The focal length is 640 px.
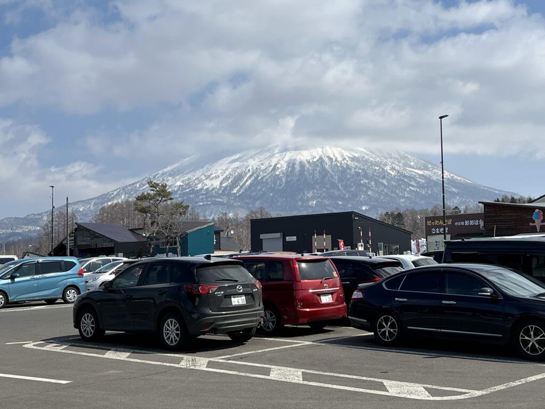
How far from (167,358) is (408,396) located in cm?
447

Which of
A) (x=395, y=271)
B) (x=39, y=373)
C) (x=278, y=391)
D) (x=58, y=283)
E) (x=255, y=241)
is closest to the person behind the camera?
(x=278, y=391)

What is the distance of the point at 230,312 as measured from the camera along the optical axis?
11.3 meters

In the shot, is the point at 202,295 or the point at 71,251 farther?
the point at 71,251

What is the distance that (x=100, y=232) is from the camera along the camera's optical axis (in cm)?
7525

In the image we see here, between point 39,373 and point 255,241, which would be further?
point 255,241

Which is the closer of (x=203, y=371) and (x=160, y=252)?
(x=203, y=371)

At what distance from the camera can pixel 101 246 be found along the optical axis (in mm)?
75375

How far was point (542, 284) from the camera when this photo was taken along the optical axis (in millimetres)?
11156

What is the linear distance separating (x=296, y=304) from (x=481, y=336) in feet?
12.5

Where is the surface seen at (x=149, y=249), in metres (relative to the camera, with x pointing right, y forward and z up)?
(-14.34, 75.38, -5.26)

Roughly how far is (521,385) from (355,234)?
196 feet

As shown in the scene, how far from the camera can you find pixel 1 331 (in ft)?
50.5

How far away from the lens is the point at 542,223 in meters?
37.7

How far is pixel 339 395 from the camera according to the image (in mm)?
7801

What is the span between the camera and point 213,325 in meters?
11.0

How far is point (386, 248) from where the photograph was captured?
73.4m

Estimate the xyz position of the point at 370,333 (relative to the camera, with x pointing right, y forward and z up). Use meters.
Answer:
(2.06, 13.62, -2.72)

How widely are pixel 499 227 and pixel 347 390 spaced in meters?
33.6

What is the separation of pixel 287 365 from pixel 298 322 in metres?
2.87

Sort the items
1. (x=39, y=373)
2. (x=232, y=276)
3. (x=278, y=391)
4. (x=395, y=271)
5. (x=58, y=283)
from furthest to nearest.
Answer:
1. (x=58, y=283)
2. (x=395, y=271)
3. (x=232, y=276)
4. (x=39, y=373)
5. (x=278, y=391)

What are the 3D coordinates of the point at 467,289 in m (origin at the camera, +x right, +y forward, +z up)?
(3.24, 10.74, -1.42)

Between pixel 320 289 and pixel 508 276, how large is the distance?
12.4 feet
